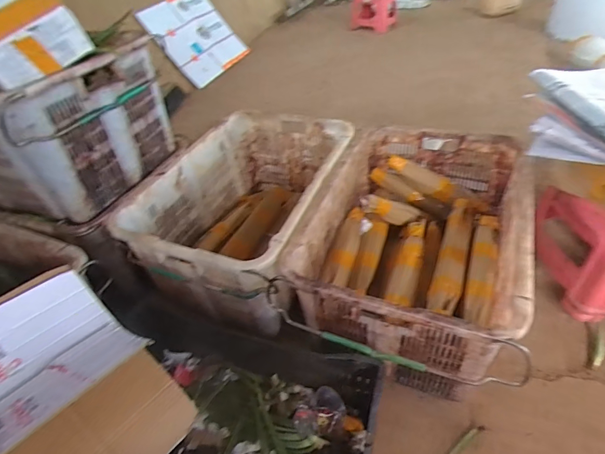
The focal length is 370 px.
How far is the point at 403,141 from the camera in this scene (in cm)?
114.4

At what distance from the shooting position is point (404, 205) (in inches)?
47.56

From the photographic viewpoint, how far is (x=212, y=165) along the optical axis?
47.47 inches

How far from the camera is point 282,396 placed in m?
0.843

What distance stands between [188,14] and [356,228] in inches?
72.96

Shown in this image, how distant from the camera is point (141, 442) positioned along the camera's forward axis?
615 mm

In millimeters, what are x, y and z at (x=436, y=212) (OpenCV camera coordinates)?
(421, -47, 1174)

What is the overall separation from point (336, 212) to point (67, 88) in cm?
68.3

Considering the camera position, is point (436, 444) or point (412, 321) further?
point (436, 444)

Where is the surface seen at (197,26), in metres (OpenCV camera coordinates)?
(-0.601, -1.145, 2.130)

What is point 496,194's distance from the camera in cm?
113.2

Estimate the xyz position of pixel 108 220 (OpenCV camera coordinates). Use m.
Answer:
(-0.464, -0.016, 0.895)

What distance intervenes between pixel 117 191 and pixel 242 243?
0.388 metres

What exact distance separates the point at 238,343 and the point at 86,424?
38.4cm

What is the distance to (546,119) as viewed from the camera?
2.793ft

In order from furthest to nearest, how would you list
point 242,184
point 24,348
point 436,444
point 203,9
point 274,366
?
point 203,9
point 242,184
point 274,366
point 436,444
point 24,348

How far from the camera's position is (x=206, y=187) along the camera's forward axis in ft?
3.930

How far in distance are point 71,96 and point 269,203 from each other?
2.043 ft

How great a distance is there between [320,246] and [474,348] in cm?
41.7

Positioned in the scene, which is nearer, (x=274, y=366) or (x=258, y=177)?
(x=274, y=366)

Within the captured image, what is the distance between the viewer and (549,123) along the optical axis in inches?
32.61

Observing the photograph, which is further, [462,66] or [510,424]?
[462,66]

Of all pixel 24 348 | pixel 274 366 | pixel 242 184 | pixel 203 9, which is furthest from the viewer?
pixel 203 9
